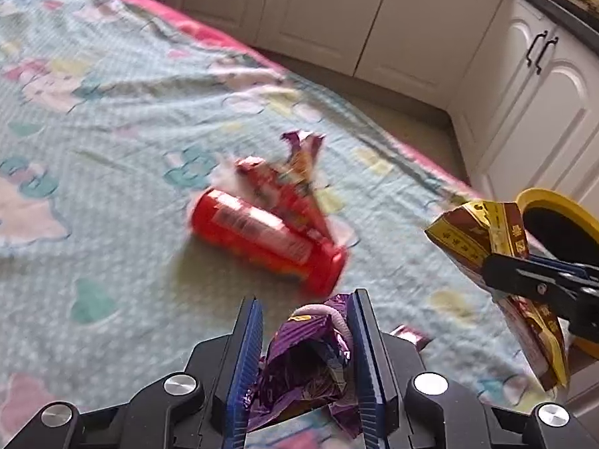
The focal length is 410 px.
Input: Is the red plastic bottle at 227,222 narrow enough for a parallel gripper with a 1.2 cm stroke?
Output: No
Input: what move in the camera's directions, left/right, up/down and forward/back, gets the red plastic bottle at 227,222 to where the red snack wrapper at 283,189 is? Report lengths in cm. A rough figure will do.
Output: 3 cm right, 2 cm up, 3 cm forward
